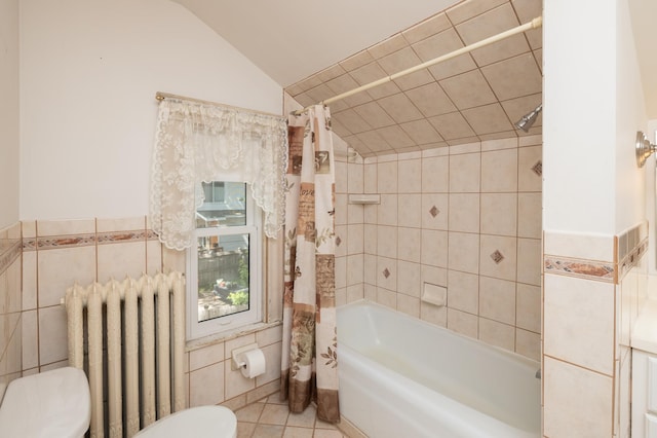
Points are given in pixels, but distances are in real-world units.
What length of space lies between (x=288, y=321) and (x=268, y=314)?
182 millimetres

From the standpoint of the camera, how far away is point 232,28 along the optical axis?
1822mm

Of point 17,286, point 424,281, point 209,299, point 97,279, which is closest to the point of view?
point 17,286

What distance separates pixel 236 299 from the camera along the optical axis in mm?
2141

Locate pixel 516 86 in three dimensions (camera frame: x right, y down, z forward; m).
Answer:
(0.94, -0.66, 1.54)

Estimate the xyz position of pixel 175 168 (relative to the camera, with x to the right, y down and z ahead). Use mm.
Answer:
(-855, -283, 1718)

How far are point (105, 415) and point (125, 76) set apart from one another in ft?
5.80

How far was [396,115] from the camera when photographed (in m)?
2.07

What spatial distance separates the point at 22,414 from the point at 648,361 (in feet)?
6.77

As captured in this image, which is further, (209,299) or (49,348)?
(209,299)

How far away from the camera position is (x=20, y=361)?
4.47 ft

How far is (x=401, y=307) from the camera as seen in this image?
2576mm

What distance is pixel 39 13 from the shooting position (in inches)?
55.4

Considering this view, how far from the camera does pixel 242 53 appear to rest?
201 cm

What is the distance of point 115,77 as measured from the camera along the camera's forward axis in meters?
1.59

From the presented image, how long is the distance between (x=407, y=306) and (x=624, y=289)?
164 cm

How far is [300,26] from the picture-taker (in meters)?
1.64

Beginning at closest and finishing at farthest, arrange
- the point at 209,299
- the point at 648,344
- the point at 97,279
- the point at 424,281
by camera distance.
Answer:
the point at 648,344 < the point at 97,279 < the point at 209,299 < the point at 424,281

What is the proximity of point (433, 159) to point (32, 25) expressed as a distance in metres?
2.35

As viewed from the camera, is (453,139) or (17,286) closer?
(17,286)

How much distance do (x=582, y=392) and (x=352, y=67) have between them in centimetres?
175

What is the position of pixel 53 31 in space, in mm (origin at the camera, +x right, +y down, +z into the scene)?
(-1283, -875, 1440)

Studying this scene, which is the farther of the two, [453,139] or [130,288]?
[453,139]
